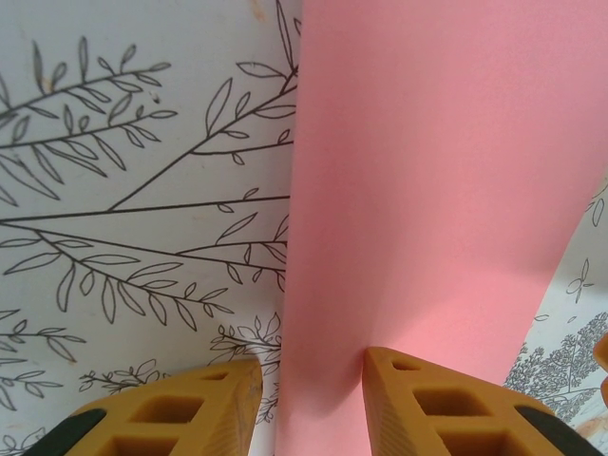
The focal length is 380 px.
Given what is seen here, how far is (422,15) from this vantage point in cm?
6.5

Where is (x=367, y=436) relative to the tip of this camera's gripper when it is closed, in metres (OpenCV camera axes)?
(0.019, 0.030, 0.022)

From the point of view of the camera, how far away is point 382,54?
66 mm

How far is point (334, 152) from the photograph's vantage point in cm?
7.1

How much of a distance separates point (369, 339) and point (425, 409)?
0.03 meters

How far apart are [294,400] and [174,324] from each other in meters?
0.04

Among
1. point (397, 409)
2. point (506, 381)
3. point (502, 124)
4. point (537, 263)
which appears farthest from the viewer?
point (506, 381)

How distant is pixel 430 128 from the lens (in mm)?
77

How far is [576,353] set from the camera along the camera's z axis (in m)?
0.15

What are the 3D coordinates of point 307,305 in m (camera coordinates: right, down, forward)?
(0.002, 0.018, 0.085)

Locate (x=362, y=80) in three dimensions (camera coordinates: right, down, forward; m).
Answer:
(0.011, -0.027, 0.067)

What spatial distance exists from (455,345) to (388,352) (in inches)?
1.69

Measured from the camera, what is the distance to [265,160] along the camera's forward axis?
0.07 m

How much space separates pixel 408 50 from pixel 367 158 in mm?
21

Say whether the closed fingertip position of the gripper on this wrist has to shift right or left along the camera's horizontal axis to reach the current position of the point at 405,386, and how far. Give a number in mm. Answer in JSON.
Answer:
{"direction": "right", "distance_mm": 18}

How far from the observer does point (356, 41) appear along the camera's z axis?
0.06m

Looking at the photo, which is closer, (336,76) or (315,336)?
(336,76)

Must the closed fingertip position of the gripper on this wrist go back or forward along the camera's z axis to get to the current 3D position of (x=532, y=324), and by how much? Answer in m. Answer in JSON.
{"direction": "forward", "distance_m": 0.036}

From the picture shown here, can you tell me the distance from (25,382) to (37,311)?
0.057ft

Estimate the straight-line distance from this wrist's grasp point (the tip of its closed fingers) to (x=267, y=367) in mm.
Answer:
10

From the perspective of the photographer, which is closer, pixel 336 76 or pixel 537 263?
pixel 336 76

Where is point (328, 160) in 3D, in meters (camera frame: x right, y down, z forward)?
(0.005, -0.013, 0.071)

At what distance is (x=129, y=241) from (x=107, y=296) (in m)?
0.01

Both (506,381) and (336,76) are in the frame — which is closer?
(336,76)

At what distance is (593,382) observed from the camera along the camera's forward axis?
0.18 meters

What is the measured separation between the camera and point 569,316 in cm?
13.6

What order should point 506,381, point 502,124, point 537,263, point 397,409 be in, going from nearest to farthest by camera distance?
point 397,409
point 502,124
point 537,263
point 506,381
